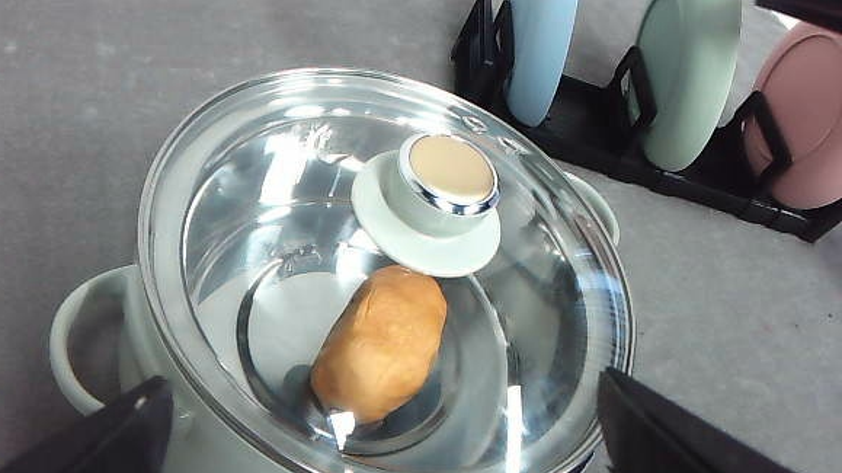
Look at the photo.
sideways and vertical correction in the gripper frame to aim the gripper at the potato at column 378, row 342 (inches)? left by 0.2, down by 3.7
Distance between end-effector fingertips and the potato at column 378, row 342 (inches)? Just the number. 8.0
